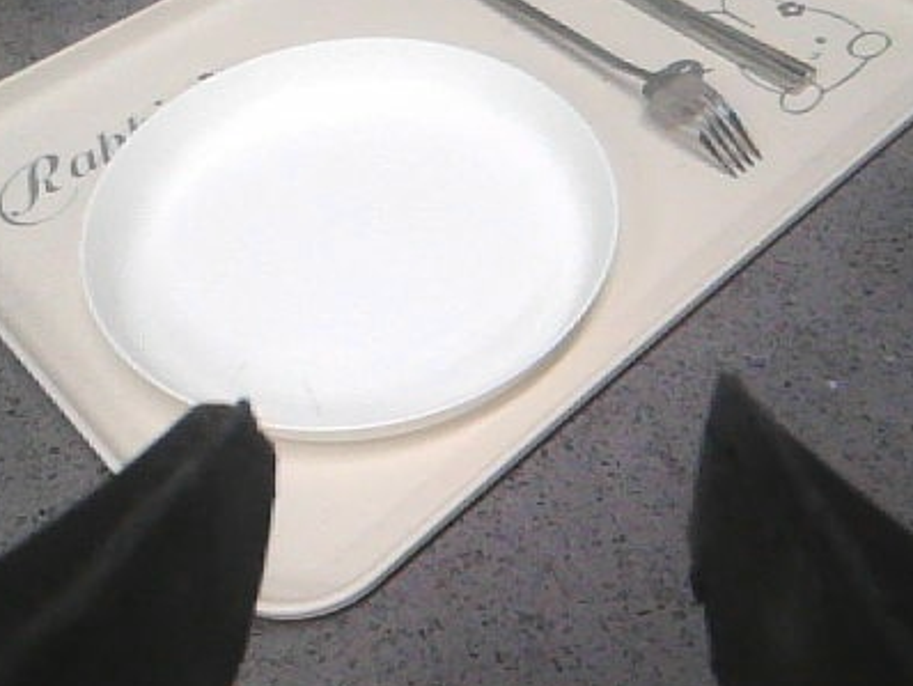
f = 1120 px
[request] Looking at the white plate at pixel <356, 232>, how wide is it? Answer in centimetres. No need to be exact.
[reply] 18 centimetres.
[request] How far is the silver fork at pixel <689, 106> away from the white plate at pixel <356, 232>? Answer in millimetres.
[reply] 138 millimetres.
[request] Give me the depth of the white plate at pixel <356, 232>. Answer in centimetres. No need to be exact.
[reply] 40 centimetres.
